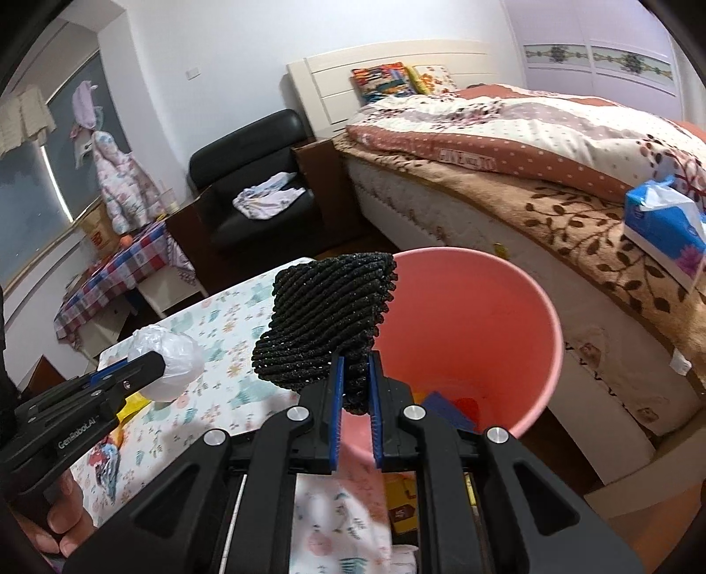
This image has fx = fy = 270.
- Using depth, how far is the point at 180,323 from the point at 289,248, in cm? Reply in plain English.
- Close to 95.7 centimetres.
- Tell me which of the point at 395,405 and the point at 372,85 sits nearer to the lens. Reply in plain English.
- The point at 395,405 is closer.
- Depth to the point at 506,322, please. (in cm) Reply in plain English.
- Close to 24.7 centimetres.
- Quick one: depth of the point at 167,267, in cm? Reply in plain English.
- Estimated at 120.8 centimetres.
